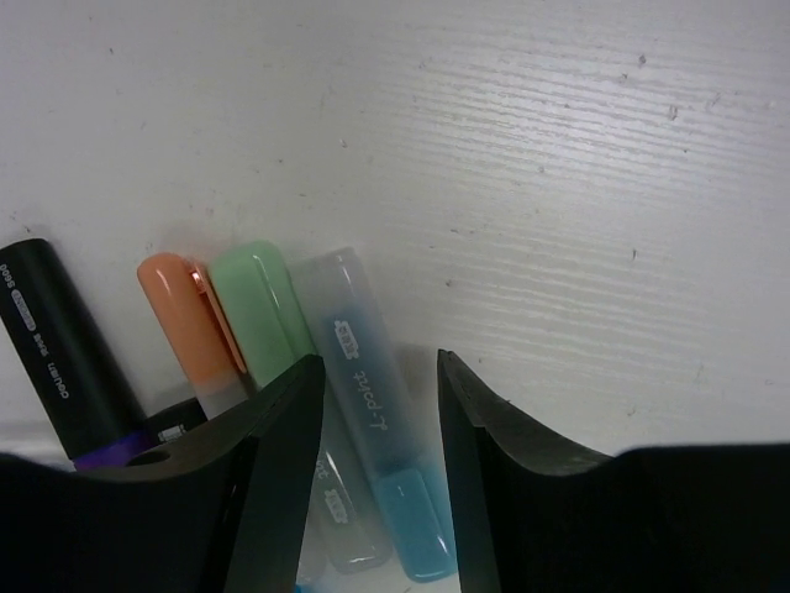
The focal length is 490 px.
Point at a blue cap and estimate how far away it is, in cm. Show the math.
Pixel: (421, 542)
Edge pixels: (392, 535), (437, 517)
Span in the image = √((437 − 392)² + (535 − 517)²) = 48 px
Physical span ≈ 1.6 cm
Distance from the camera = focal length × physical span ÷ span in the image = 490 × 1.6 ÷ 48 = 16.3 cm
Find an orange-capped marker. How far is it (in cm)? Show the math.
Pixel: (177, 287)
Edge pixels: (170, 342), (223, 316)
Span in the image = √((223 − 170)² + (342 − 316)²) = 59 px
Physical span ≈ 1.8 cm
Distance from the camera = focal length × physical span ÷ span in the image = 490 × 1.8 ÷ 59 = 14.9 cm
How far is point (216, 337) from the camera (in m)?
0.151
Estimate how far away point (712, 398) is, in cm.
16.3
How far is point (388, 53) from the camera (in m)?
0.151
